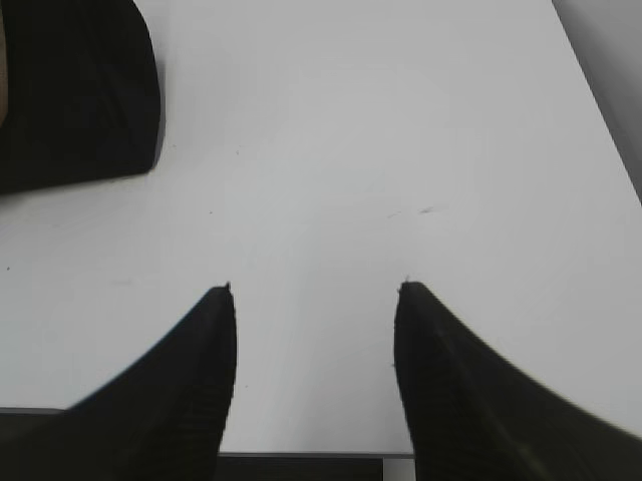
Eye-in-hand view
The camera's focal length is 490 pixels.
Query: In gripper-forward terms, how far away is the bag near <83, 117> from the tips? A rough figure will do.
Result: 0.27 m.
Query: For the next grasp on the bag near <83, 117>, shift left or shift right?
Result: Left.
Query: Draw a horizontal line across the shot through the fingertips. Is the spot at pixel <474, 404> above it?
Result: No.
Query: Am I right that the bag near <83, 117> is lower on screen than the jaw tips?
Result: No.
